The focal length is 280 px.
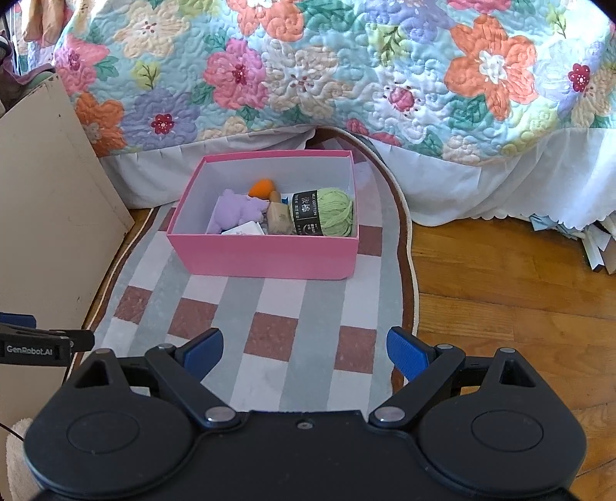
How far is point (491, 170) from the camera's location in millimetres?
382

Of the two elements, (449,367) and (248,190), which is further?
(248,190)

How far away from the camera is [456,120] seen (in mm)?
334

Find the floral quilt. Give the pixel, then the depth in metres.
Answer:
(327,69), 0.347 metres

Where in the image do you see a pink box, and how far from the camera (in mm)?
(270, 256), 405 mm

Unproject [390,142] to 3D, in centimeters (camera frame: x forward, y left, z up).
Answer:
(42.9, -14.1, 20.3)

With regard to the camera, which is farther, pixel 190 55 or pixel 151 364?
pixel 190 55

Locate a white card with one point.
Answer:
[244,230]

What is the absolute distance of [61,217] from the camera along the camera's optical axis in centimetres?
35.0

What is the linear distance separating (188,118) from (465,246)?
59.6 cm

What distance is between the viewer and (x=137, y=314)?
1.411ft

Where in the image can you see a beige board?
(42, 239)

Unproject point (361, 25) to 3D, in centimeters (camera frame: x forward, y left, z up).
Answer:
(27.8, -7.6, 32.1)

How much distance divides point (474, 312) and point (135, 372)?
1.574 ft

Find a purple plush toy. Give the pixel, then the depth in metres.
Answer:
[235,210], 0.482 metres

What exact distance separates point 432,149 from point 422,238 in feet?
0.568

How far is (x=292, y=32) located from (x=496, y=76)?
11.76 inches

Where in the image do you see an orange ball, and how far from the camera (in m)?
[261, 189], 0.520 m

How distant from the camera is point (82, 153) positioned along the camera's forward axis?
0.368 metres

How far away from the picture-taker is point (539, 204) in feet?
1.455

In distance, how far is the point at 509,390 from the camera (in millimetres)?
57

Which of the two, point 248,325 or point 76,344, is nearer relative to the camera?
point 76,344

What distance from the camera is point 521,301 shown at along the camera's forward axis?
41.8 cm
